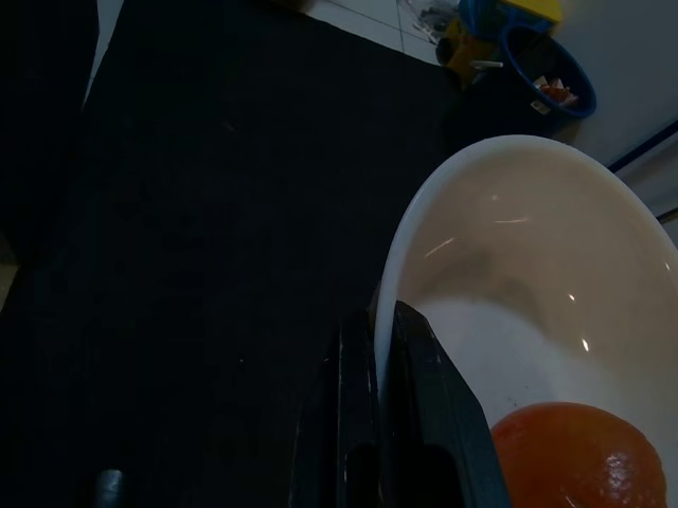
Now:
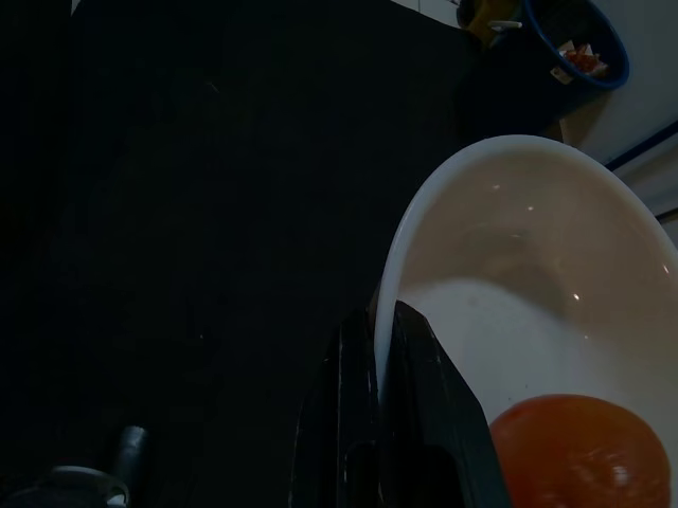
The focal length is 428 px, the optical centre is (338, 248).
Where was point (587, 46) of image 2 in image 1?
[558, 80]
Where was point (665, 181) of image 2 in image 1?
[638, 196]
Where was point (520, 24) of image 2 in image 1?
[501, 64]
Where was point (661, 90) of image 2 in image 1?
[625, 117]
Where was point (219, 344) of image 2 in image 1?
[258, 366]
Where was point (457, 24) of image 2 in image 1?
[437, 62]
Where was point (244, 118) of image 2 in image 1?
[259, 154]
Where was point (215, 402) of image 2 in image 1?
[259, 422]
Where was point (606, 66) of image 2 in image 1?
[576, 97]
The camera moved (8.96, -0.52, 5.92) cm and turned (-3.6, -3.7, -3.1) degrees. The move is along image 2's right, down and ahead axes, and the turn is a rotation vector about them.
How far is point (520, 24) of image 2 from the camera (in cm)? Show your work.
Same point in image 1: (501, 64)
Lens distortion: small
With the camera's turn undone = (501, 64) rotated by (3.6, 3.7, 3.1) degrees = (550, 36)
Parallax in x = 550 - 520 = 30 px
Pixels from centre = 550 - 338 = 212 px
Depth = (focal length * move right - pixels from centre * move ahead) / parallax = (428 * 8.96 - 212 * 5.92) / 30 = (3834.88 - 1255.04) / 30 = 2579.84 / 30 = 86.0 cm
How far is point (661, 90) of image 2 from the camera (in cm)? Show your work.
Same point in image 1: (625, 117)
Lens distortion: small
With the camera's turn undone = (625, 117) rotated by (3.6, 3.7, 3.1) degrees = (682, 98)
Parallax in x = 682 - 661 = 21 px
Pixels from centre = 682 - 338 = 344 px
Depth = (focal length * move right - pixels from centre * move ahead) / parallax = (428 * 8.96 - 344 * 5.92) / 21 = (3834.88 - 2036.48) / 21 = 1798.4 / 21 = 85.6 cm
